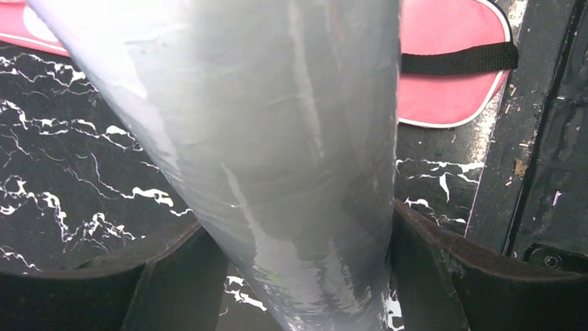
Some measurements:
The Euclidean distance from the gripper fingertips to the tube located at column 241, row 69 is 10.3 cm.
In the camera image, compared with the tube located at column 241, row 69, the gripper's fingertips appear lower.
